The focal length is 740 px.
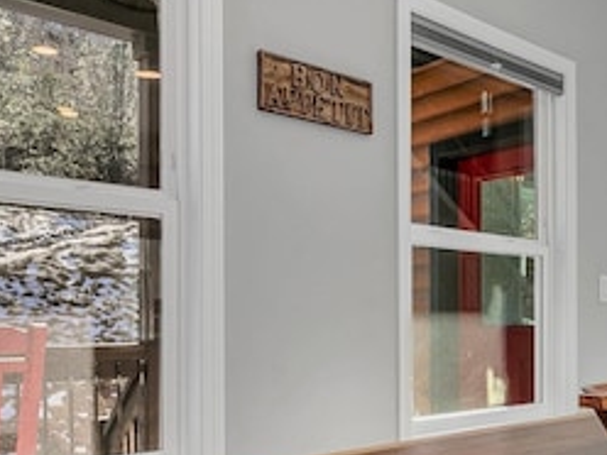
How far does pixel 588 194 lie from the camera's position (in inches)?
125

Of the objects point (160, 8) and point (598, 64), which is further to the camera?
point (598, 64)

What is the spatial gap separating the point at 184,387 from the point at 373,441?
664 mm

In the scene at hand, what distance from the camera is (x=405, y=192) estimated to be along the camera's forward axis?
253 centimetres

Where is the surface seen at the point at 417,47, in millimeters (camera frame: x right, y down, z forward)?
(420, -634, 2740)

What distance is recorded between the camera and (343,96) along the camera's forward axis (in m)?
2.41

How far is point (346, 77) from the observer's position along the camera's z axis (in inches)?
95.9

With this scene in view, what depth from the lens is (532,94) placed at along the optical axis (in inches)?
126

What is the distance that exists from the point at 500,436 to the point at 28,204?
1.24m

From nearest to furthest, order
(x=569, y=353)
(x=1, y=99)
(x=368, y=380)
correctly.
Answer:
(x=1, y=99)
(x=368, y=380)
(x=569, y=353)

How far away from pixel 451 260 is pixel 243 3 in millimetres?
1150

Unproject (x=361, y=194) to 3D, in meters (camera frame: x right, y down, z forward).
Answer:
(0.19, -0.10, 2.43)

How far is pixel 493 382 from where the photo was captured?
293 cm

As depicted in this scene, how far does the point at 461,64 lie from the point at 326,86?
2.58 ft

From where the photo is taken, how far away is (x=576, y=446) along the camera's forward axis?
4.08 feet

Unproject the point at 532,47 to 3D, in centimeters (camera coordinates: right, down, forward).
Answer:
(93, -73, 301)

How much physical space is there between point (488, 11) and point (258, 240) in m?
1.39

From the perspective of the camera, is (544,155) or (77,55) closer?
(77,55)

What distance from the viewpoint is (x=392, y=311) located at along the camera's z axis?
245 cm

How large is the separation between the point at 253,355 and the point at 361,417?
442mm

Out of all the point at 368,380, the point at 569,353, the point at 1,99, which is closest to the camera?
the point at 1,99

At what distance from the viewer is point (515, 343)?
3015 millimetres

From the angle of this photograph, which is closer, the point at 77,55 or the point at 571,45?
the point at 77,55
